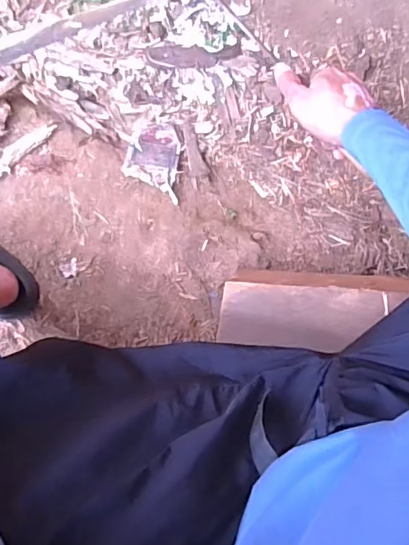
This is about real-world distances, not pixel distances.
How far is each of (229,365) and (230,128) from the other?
0.395m

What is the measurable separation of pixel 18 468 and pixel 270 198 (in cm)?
51.9

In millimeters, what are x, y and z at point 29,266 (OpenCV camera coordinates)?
(-250, -12, 768)

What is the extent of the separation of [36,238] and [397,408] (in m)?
0.557

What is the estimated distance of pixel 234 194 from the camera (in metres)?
0.765

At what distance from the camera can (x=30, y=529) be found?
0.348 m

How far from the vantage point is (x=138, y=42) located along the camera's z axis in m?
0.761

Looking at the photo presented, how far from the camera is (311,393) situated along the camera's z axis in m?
0.482

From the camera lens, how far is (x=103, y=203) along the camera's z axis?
2.447ft

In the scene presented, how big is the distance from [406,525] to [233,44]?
65.6 cm

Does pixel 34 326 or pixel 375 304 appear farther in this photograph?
pixel 34 326

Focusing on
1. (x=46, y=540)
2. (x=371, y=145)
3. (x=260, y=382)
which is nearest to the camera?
(x=46, y=540)

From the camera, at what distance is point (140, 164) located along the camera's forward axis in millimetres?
747

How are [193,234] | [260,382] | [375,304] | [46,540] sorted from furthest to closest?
[193,234] → [375,304] → [260,382] → [46,540]

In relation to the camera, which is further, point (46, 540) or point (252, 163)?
point (252, 163)

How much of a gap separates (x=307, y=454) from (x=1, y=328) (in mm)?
552

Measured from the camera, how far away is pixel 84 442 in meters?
0.394

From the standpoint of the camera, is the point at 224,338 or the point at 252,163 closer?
the point at 224,338

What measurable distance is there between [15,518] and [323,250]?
1.749 feet

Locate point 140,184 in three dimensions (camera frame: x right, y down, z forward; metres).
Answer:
(-0.092, -0.130, 0.745)

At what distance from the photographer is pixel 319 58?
0.705 m

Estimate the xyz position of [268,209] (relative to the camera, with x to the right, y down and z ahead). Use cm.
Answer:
(9.8, -9.6, 76.0)

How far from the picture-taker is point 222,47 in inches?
28.66
